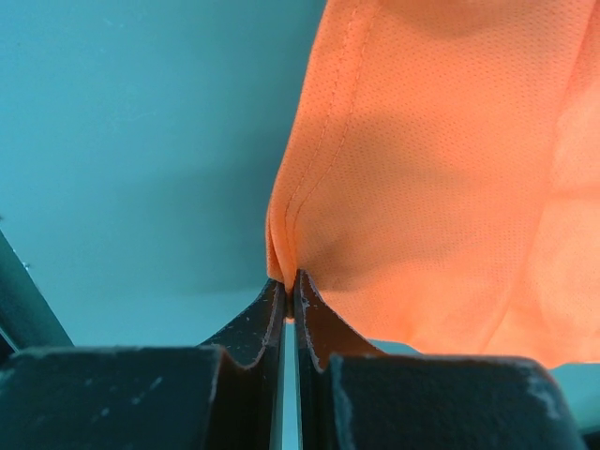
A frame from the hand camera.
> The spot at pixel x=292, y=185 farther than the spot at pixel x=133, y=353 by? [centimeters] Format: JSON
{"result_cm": 9.0}
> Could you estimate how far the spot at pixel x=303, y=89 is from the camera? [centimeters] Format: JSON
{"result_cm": 10.7}
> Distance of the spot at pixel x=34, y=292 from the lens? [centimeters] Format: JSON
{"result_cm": 14.4}
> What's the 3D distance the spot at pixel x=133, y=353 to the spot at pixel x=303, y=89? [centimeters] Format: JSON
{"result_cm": 9.1}
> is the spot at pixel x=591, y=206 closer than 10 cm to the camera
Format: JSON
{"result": false}
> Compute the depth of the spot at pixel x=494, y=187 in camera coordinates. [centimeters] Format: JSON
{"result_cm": 13.2}
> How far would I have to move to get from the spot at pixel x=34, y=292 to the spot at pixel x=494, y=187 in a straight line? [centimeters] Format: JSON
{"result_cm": 18.1}
